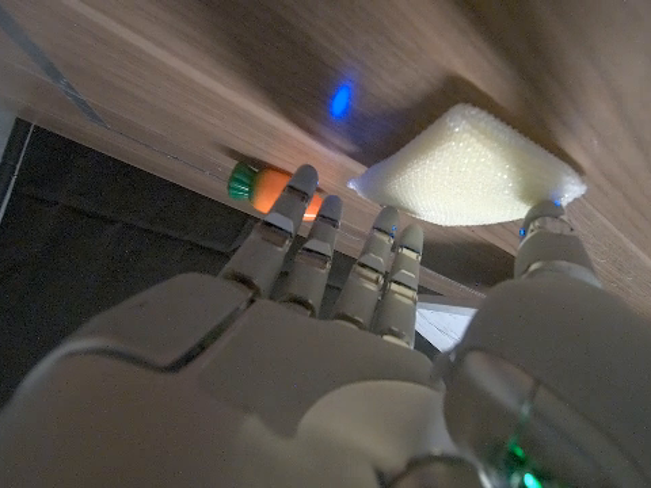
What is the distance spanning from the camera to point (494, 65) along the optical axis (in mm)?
90

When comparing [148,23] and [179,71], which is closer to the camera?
[148,23]

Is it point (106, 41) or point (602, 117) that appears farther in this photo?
point (106, 41)

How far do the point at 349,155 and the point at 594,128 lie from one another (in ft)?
0.427

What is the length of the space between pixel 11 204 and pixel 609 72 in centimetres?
78.1

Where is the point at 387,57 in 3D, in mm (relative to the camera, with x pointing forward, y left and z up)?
(107, -23, 61)

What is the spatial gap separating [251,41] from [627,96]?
135 mm

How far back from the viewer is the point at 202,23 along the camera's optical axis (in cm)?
13.5

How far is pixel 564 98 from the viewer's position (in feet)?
0.293

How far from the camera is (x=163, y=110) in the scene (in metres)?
0.258

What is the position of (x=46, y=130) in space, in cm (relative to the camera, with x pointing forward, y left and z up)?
(59.1, 46.4, 17.6)

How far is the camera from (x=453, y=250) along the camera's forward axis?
0.322 meters

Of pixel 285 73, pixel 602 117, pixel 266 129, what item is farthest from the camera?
pixel 266 129

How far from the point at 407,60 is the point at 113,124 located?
364 mm

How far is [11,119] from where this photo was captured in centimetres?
57.3

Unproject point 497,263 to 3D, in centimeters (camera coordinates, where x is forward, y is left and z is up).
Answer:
(30.5, -18.8, -2.0)

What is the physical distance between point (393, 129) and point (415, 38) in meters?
0.054

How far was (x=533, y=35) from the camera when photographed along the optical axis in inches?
3.02

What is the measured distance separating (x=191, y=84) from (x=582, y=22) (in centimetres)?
19.1

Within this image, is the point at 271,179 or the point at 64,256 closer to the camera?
the point at 271,179

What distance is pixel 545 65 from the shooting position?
3.24 inches

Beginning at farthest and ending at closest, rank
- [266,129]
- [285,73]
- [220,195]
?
[220,195] → [266,129] → [285,73]

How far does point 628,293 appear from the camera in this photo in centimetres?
23.9
